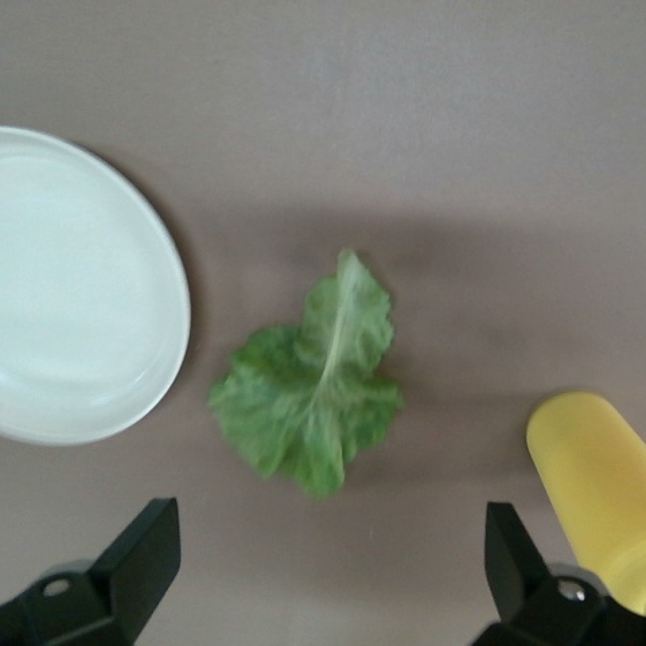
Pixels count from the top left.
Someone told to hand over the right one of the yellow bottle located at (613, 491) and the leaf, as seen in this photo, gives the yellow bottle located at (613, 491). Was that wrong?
No.
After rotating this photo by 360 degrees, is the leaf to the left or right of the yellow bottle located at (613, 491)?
Left.
